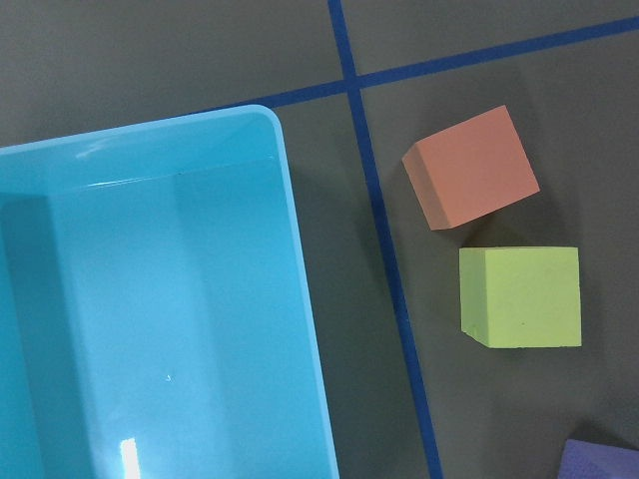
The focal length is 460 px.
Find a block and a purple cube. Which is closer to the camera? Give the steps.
Block: at (469, 170), depth ≈ 30.3 cm
Purple cube: at (586, 459), depth ≈ 33.6 cm
Compare the depths: 30.3 < 33.6
Closer: block
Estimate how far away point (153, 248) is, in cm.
36.1
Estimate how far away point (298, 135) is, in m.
0.360
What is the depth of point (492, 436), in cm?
36.1
